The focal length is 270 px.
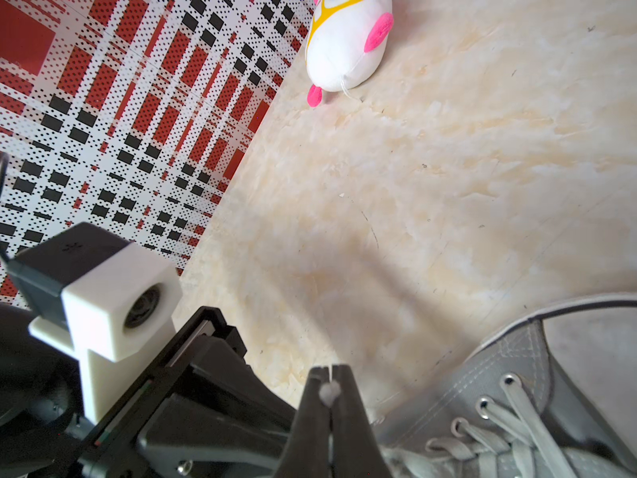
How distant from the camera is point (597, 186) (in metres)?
0.157

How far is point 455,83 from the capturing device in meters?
0.249

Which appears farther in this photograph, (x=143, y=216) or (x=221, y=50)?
(x=143, y=216)

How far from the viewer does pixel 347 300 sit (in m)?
0.261

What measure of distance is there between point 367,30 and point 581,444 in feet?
1.129

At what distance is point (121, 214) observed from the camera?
0.541 m

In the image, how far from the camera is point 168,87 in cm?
50.1

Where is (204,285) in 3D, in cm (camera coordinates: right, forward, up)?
(-20.4, 49.1, -7.8)

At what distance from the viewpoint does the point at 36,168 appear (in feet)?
1.484

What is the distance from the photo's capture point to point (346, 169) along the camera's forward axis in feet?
1.050

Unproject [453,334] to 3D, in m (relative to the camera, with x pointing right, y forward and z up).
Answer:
(0.097, 0.189, -0.063)

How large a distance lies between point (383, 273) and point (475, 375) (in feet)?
0.369

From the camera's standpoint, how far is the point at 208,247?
533mm

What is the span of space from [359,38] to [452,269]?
0.250 m

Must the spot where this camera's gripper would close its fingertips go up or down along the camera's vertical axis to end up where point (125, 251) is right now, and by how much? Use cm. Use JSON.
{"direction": "up", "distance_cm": 4.5}

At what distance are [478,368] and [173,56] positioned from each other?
0.614 m

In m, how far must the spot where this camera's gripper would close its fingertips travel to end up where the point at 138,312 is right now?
0.080

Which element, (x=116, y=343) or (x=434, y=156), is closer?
(x=116, y=343)

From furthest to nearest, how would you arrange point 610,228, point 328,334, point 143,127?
point 143,127 > point 328,334 > point 610,228

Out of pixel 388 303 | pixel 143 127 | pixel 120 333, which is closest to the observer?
pixel 120 333

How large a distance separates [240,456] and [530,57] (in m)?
0.321

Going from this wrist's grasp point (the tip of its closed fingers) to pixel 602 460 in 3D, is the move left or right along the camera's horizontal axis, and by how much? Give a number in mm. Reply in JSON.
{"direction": "right", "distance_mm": 106}

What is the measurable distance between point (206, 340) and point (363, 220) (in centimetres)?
17.8

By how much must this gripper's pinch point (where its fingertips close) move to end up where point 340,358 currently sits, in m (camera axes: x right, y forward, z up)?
(0.018, 0.151, -0.053)

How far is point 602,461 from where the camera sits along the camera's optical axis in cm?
10.0

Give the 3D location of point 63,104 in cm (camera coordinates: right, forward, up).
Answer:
(-40.9, 44.0, 20.1)

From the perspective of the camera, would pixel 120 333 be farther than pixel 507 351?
No
